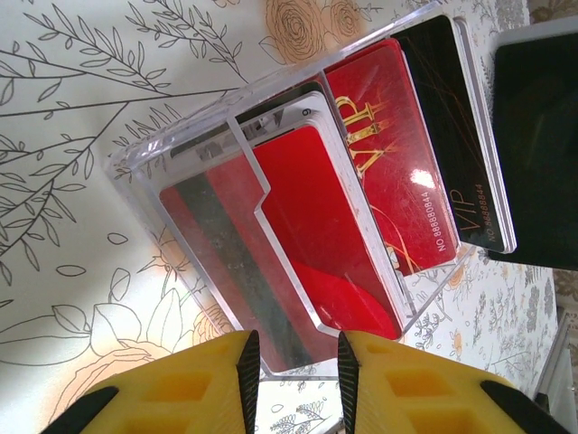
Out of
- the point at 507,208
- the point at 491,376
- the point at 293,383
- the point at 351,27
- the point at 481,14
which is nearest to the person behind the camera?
the point at 491,376

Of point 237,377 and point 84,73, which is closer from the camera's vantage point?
point 237,377

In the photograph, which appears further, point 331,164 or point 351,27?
point 351,27

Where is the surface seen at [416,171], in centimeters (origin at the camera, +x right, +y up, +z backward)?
(4.5, 1.7, -12.7)

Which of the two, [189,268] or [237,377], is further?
[189,268]

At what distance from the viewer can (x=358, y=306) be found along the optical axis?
0.403ft

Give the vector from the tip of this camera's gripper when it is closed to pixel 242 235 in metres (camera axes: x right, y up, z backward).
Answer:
(-0.017, 0.029, -0.017)

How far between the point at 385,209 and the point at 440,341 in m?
0.186

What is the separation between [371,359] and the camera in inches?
2.83

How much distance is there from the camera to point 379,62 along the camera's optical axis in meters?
0.112

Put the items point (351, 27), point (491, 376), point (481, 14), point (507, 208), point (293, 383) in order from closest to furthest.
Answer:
point (491, 376)
point (507, 208)
point (293, 383)
point (351, 27)
point (481, 14)

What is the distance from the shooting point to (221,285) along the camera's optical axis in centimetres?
12.3

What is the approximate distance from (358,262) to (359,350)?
4.3 cm

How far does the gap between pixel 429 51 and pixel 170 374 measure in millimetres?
113

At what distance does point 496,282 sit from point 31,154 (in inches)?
15.65

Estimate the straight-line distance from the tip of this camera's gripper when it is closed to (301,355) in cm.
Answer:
4.5

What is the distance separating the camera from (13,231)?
0.308 feet

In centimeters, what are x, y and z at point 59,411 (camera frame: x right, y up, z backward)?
(-6.7, -5.6, -10.0)

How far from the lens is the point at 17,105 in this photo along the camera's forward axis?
0.311 ft

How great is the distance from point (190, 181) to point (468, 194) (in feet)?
0.320

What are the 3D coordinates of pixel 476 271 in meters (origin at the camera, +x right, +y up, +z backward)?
(0.171, -0.050, -0.324)

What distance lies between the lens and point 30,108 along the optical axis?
9.7cm

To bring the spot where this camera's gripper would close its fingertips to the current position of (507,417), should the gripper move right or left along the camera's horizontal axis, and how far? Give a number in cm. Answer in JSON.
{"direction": "right", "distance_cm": 3.1}

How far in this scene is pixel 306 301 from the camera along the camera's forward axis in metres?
0.121

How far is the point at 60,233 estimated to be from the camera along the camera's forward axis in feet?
0.332

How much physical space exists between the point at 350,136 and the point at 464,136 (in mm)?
38

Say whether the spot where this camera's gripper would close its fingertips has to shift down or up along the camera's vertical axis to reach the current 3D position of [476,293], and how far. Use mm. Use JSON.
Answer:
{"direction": "down", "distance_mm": 36}
